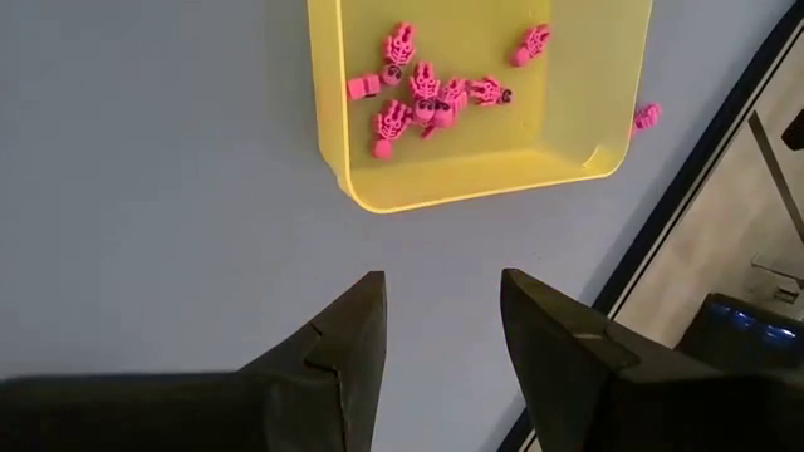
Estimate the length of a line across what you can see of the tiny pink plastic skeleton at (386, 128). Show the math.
Real size: about 3.3 cm
Edges: (374, 153), (400, 103)
Size in the image = sqrt((400 - 374)^2 + (153 - 103)^2) = 56 px
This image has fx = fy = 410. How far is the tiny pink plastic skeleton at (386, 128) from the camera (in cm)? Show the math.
Depth = focal length * real size / size in the image = 410 * 3.3 / 56 = 24.2 cm
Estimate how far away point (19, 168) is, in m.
0.176
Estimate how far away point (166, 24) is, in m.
0.184
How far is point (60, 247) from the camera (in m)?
0.191
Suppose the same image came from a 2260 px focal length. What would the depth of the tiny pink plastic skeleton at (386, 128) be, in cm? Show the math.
Depth = focal length * real size / size in the image = 2260 * 3.3 / 56 = 133.2 cm
